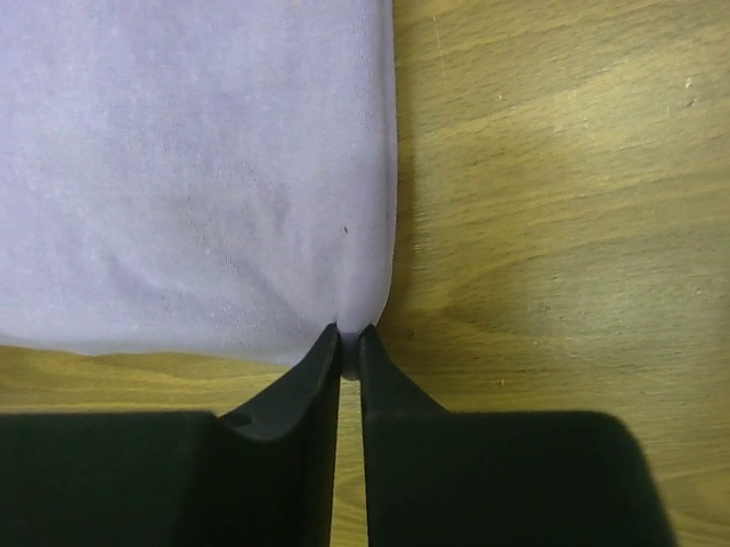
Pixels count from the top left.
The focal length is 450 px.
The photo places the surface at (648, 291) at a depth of five inches.
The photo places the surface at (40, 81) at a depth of six inches.
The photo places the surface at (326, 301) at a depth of six inches.
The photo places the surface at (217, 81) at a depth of five inches.
